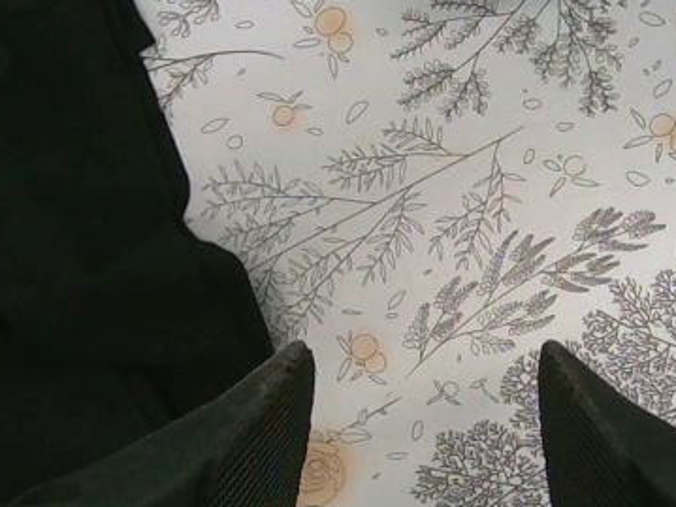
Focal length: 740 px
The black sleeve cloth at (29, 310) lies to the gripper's left.
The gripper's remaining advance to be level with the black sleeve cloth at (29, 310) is 6 centimetres.
